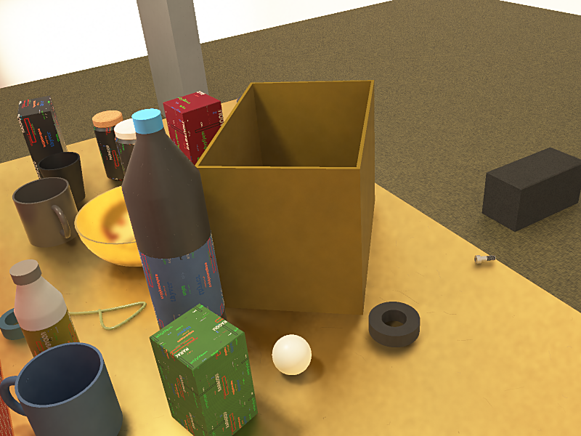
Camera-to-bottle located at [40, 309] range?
Somewhere near 64.3cm.
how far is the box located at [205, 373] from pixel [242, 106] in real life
About 45.4cm, straight-line.
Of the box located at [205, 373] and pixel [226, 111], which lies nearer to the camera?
The box located at [205, 373] is nearer the lens.
